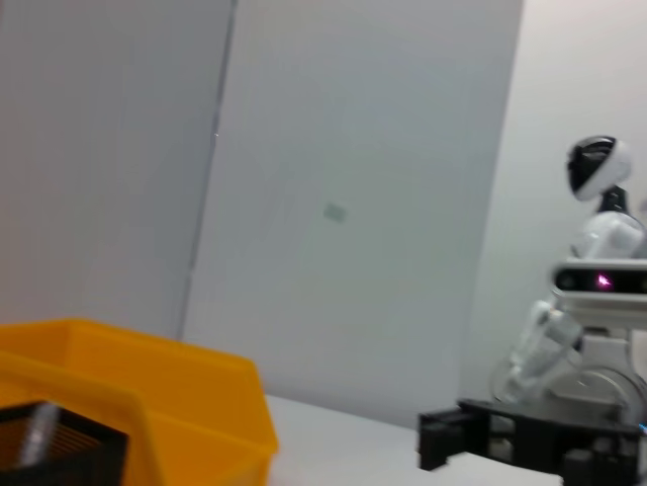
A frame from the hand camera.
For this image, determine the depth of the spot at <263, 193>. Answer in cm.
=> 88.9
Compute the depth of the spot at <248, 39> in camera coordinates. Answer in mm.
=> 894
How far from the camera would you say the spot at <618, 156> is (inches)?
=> 76.8
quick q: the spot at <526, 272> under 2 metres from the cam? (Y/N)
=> N
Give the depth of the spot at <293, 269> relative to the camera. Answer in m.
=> 0.878
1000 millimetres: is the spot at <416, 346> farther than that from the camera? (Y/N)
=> N
